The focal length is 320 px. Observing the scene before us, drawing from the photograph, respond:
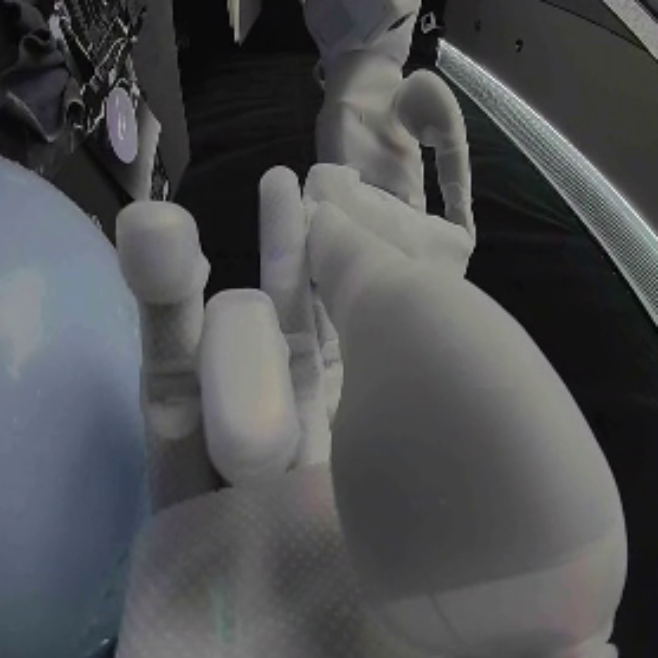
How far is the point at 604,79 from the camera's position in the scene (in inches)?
36.34

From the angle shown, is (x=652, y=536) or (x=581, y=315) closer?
(x=652, y=536)

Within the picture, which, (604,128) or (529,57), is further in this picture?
(529,57)

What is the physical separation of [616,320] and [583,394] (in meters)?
0.430

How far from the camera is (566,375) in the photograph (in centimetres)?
75.1

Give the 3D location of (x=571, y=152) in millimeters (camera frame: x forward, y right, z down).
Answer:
(1217, 1233, -738)

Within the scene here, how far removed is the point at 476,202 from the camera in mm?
1208

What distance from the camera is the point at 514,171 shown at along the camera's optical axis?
1.421 m

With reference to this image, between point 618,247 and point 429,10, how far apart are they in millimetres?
2349

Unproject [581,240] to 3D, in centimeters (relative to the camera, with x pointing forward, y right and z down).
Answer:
(114.1, 116.0, -32.6)

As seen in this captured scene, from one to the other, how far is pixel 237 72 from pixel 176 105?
69.82 inches

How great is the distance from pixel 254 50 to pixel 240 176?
1.635 meters

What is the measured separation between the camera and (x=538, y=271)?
3.274 feet

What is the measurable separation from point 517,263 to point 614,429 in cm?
58.0

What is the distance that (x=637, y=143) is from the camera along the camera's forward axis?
0.836 meters

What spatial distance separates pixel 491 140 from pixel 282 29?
1753 mm

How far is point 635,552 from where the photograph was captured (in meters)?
0.463

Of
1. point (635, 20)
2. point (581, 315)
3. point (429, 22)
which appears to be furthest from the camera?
point (429, 22)

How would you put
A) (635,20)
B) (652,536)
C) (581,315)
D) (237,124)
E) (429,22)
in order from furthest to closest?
(429,22), (237,124), (581,315), (652,536), (635,20)

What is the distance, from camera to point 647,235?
2.847 ft

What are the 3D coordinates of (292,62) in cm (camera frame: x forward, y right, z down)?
(209.3, -34.0, -160.0)

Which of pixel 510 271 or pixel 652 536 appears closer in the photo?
pixel 652 536

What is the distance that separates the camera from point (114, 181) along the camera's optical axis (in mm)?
357
